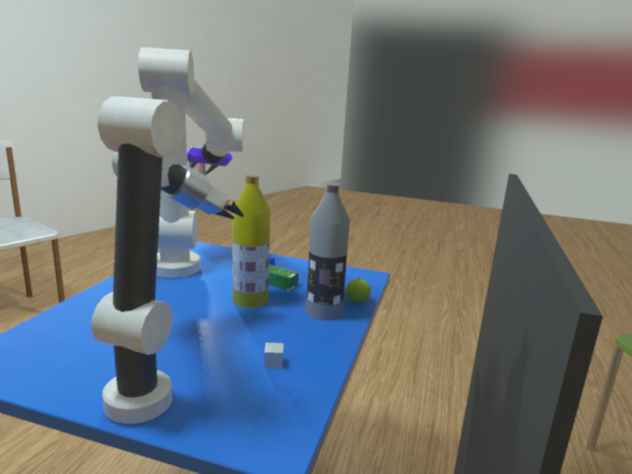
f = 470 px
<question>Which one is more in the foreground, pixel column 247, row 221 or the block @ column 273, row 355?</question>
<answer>That would be the block @ column 273, row 355.</answer>
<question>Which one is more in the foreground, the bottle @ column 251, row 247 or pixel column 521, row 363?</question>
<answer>That would be pixel column 521, row 363.</answer>
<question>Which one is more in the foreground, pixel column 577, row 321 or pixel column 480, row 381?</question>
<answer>That would be pixel column 577, row 321.</answer>
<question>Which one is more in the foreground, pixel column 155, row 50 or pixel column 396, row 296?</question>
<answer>That would be pixel column 155, row 50.</answer>
